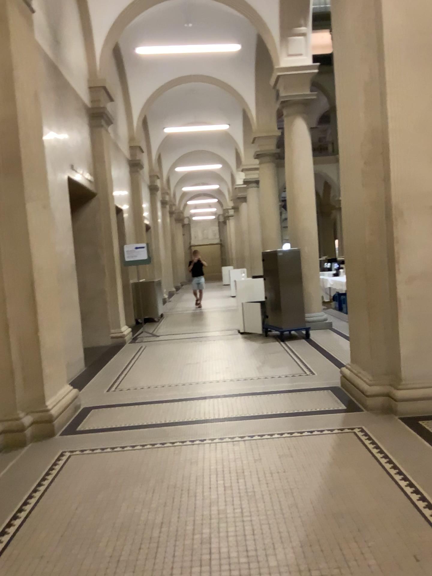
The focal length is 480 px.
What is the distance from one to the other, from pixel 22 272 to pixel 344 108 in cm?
316

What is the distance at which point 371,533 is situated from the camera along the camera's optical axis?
2350mm

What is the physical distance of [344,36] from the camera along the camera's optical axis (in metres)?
4.12

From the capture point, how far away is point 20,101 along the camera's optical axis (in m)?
4.20

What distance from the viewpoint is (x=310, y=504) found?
2.66 m

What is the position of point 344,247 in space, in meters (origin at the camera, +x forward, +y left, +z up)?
(4.49, -1.20, 0.37)

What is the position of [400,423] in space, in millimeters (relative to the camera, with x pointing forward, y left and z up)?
(3750, -1447, -1078)

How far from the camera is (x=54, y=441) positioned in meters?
3.94

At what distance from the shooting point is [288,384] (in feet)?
16.1

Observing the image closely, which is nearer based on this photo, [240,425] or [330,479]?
[330,479]

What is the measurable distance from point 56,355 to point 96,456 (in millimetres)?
1304

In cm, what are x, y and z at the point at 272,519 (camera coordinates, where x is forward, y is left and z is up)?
(254, -30, -125)

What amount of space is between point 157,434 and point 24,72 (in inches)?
136

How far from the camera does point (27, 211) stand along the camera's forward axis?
418 centimetres

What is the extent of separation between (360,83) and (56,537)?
401 centimetres

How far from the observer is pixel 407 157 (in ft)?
12.7

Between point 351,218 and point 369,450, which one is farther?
point 351,218

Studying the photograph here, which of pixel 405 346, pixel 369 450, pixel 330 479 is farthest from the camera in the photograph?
pixel 405 346

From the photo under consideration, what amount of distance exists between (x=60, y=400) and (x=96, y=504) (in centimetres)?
182

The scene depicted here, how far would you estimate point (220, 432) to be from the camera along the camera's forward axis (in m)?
3.86

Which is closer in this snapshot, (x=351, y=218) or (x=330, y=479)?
(x=330, y=479)

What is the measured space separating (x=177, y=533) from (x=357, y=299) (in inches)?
108

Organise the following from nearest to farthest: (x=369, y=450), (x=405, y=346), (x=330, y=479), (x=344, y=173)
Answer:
1. (x=330, y=479)
2. (x=369, y=450)
3. (x=405, y=346)
4. (x=344, y=173)
